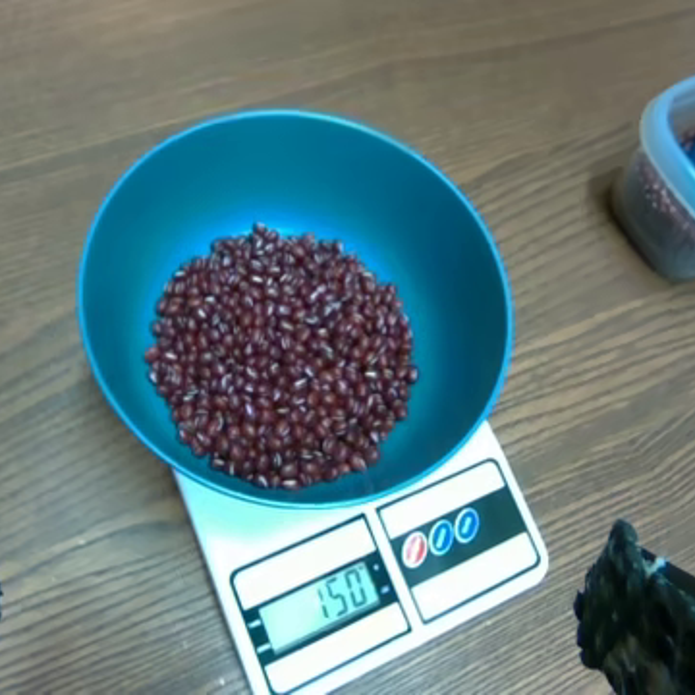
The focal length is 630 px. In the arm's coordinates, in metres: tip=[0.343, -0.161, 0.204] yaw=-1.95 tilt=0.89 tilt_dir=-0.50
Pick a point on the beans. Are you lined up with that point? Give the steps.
Beans: pixel (282, 356)
Going straight down, the gripper lands at: (228, 610)
Error right in the picture ~ 0.015 m
Error up in the picture ~ 0.102 m
Picture right, in the arm's axes = (cos(yaw), sin(yaw)) = (cos(-1.95), sin(-1.95)) = (-0.370, -0.929)
Picture up, in the arm's axes = (-sin(yaw), cos(yaw)) = (0.929, -0.370)
Move = error right * picture right + error up * picture up = 0.015 * (-0.370, -0.929) + 0.102 * (0.929, -0.370) = (0.089, -0.052) m
Goal = tip + move = (0.343, -0.161) + (0.089, -0.052) = (0.432, -0.213) m
Length of the move = sqrt(0.089**2 + (-0.052)**2) = 0.103 m
Lined up (within 0.02 m)? 0.103 >= 0.02, so no
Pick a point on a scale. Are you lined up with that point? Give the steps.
Scale: pixel (456, 531)
Going straight down, the gripper lands at: (228, 610)
Error right in the picture ~ 0.105 m
Error up in the picture ~ 0.036 m
Picture right, in the arm's axes = (cos(yaw), sin(yaw)) = (cos(-1.95), sin(-1.95)) = (-0.370, -0.929)
Picture up, in the arm's axes = (-sin(yaw), cos(yaw)) = (0.929, -0.370)
Move = error right * picture right + error up * picture up = 0.105 * (-0.370, -0.929) + 0.036 * (0.929, -0.370) = (-0.005, -0.111) m
Goal = tip + move = (0.343, -0.161) + (-0.005, -0.111) = (0.338, -0.272) m
Length of the move = sqrt((-0.005)**2 + (-0.111)**2) = 0.111 m
Lined up (within 0.02 m)? 0.111 >= 0.02, so no
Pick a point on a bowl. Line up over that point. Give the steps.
Bowl: pixel (466, 307)
Going straight down, the gripper lands at: (228, 610)
Error right in the picture ~ 0.092 m
Error up in the picture ~ 0.121 m
Picture right, in the arm's axes = (cos(yaw), sin(yaw)) = (cos(-1.95), sin(-1.95)) = (-0.370, -0.929)
Picture up, in the arm's axes = (-sin(yaw), cos(yaw)) = (0.929, -0.370)
Move = error right * picture right + error up * picture up = 0.092 * (-0.370, -0.929) + 0.121 * (0.929, -0.370) = (0.078, -0.130) m
Goal = tip + move = (0.343, -0.161) + (0.078, -0.130) = (0.421, -0.291) m
Length of the move = sqrt(0.078**2 + (-0.130)**2) = 0.152 m
Already lined up (within 0.02 m)? 0.152 >= 0.02, so no
